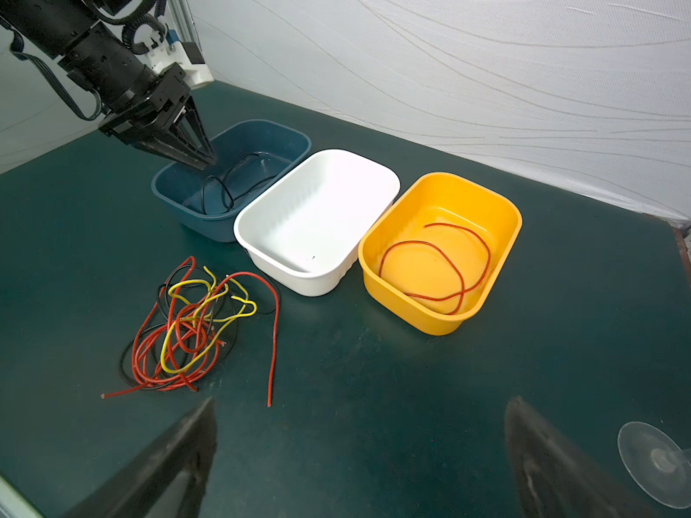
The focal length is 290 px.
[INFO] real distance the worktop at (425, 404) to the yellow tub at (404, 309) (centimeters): 9.9
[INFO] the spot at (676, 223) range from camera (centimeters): 51.2
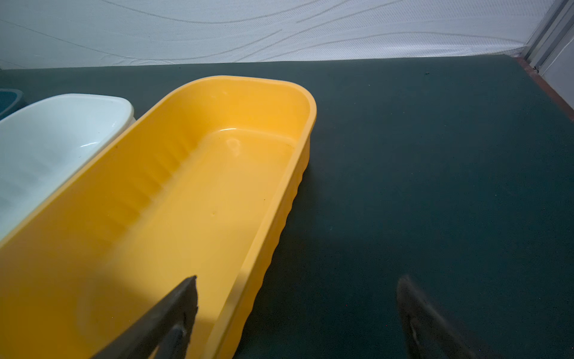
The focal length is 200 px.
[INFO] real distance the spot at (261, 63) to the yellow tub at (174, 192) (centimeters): 27.6
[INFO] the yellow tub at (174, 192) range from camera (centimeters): 21.6
